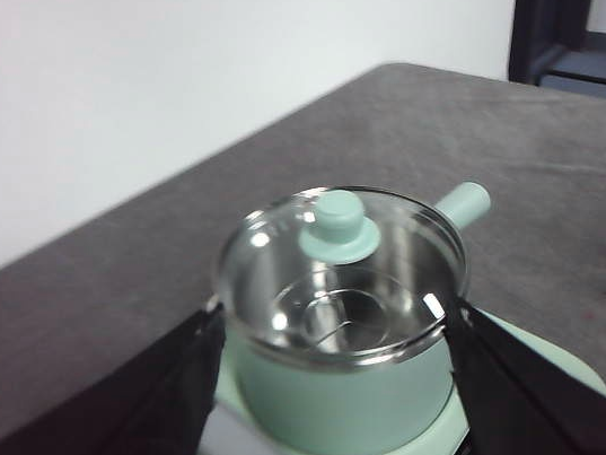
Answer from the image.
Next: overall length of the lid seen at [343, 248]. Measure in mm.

153 millimeters

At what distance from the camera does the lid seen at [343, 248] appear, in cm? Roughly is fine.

30 centimeters

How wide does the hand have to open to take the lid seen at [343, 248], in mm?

105 millimeters

